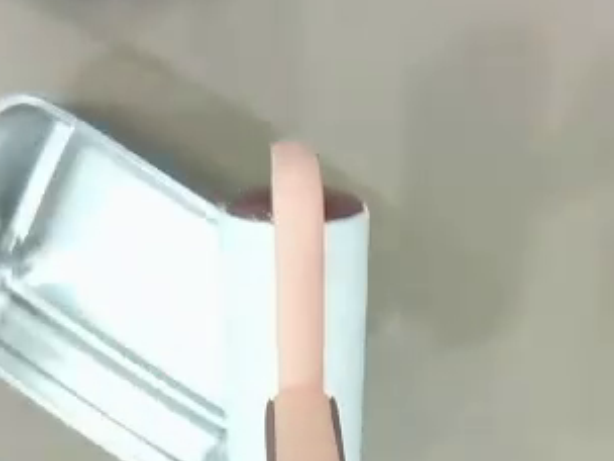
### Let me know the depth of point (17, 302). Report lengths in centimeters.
36.8

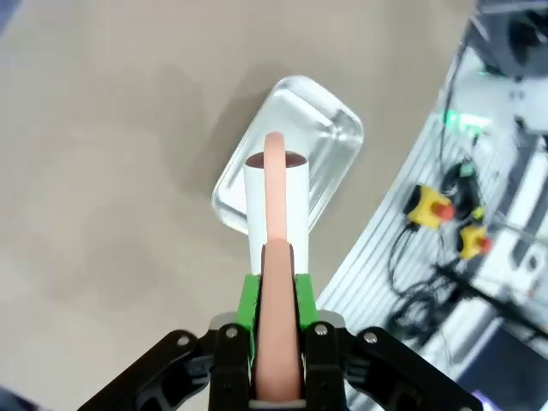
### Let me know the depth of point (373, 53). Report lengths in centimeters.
39.1

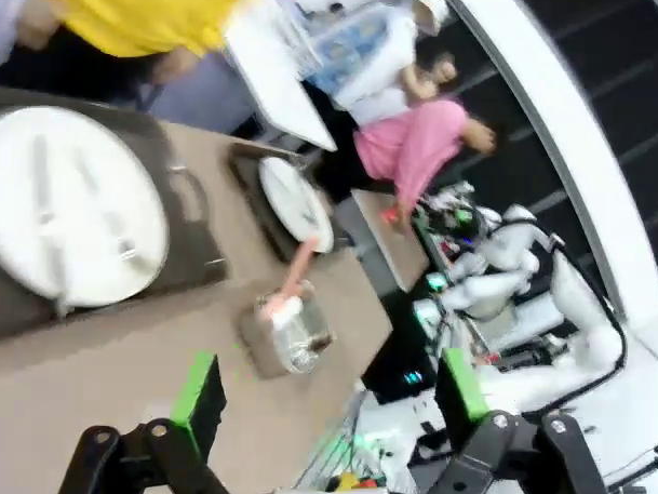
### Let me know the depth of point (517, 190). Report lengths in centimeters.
417.3

